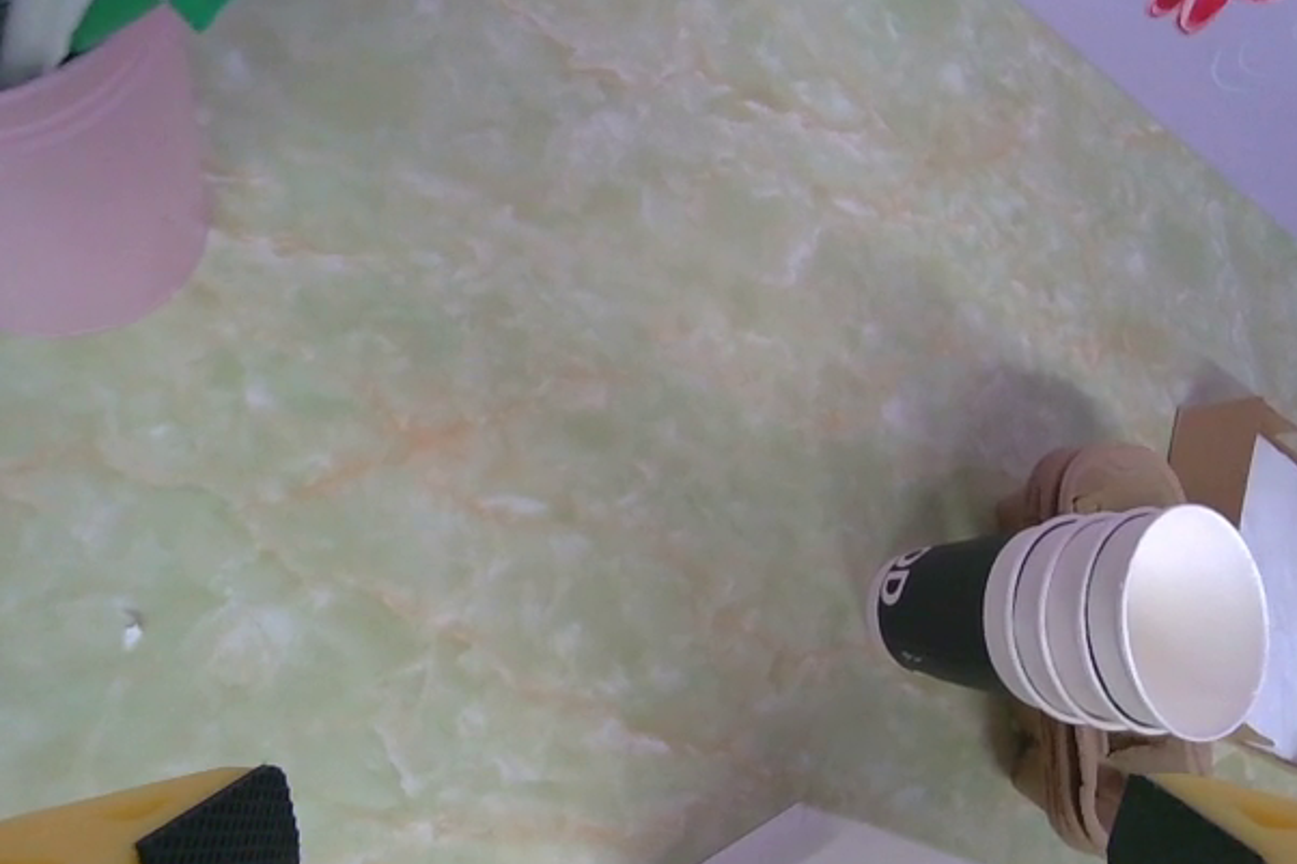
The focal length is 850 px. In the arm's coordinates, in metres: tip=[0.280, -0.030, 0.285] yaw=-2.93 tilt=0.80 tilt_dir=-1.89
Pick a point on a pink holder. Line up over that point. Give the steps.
Pink holder: pixel (102, 188)
Going straight down, the gripper lands at: (383, 663)
Error right in the image ≈ -0.094 m
Error up in the image ≈ 0.126 m
Image right, in the arm's axes = (cos(yaw), sin(yaw)) = (cos(-2.93), sin(-2.93)) = (-0.978, -0.210)
Image up, in the arm's axes = (-sin(yaw), cos(yaw)) = (0.210, -0.978)
Move = error right × image right + error up × image up = -0.094 × (-0.978, -0.210) + 0.126 × (0.210, -0.978) = (0.118, -0.103) m
Goal = tip + move = (0.280, -0.030) + (0.118, -0.103) = (0.398, -0.133) m
Length of the move = √(0.118² + (-0.103)²) = 0.157 m
Lined up before the move (within 0.02 m)? 0.157 ≥ 0.02, so no
